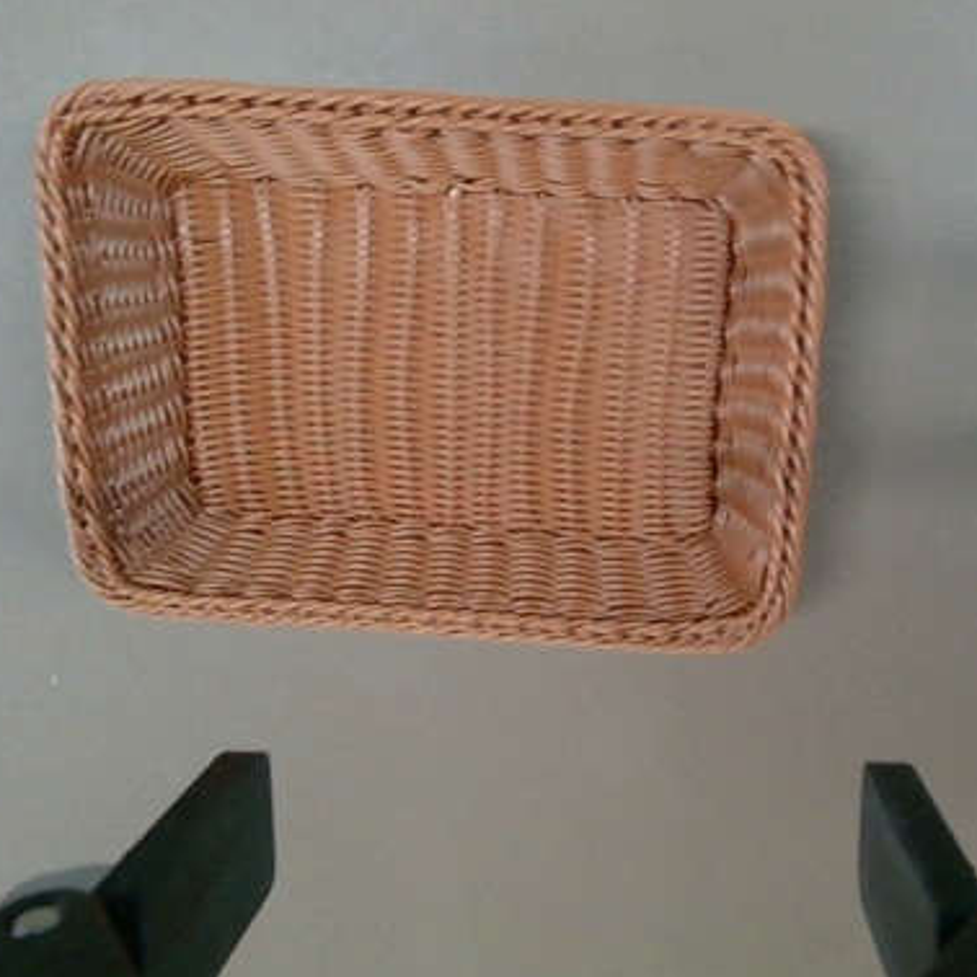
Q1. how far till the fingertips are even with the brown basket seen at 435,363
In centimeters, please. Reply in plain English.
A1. The axial distance from the jaws to the brown basket seen at 435,363 is 35.0cm.

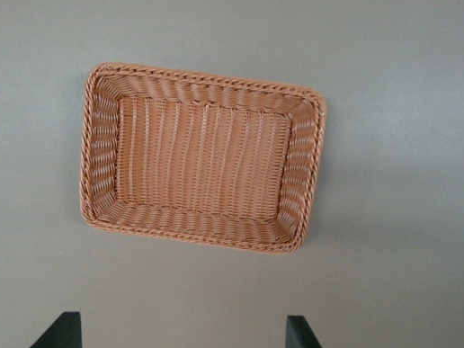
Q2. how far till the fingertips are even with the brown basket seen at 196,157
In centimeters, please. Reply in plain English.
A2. The axial distance from the jaws to the brown basket seen at 196,157 is 41.1cm.

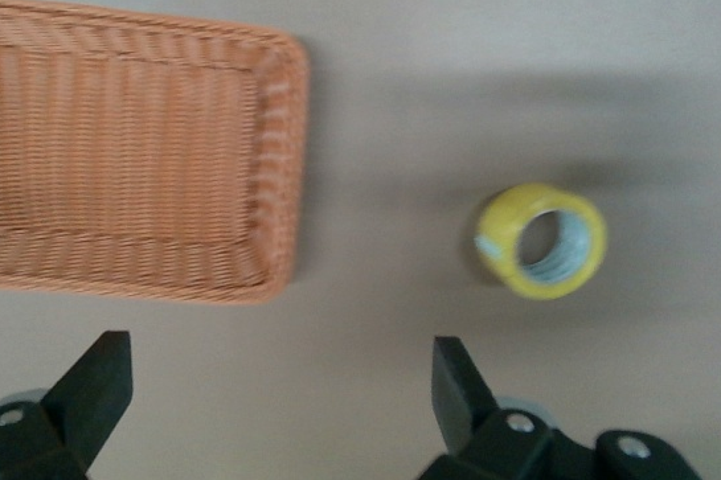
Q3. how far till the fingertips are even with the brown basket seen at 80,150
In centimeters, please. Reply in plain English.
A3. The axial distance from the jaws to the brown basket seen at 80,150 is 32.4cm.

